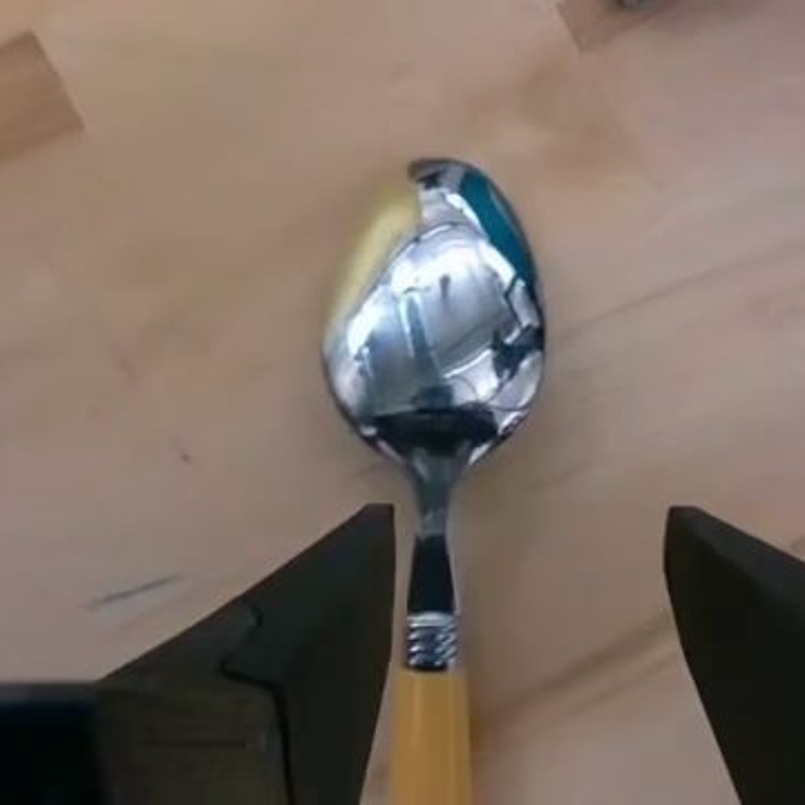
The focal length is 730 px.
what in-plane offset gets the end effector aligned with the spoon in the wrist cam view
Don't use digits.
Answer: Two centimetres left and two centimetres up
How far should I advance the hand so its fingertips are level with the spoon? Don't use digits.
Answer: Three centimetres
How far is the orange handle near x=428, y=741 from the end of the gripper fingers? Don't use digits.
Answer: Five centimetres
